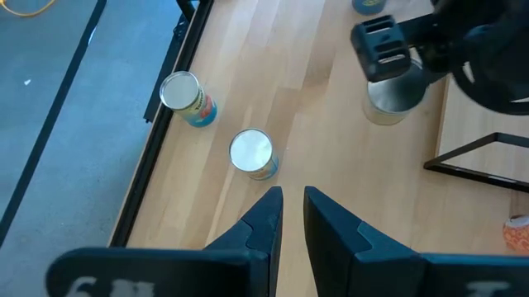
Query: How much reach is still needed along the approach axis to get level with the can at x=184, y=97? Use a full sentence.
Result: Depth-wise, along the approach, the can at x=184, y=97 lies in front of the fingers by 0.352 metres.
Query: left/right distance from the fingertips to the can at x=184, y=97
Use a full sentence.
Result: Centering the tool tip on the can at x=184, y=97 calls for a sideways translation of 0.148 metres left.
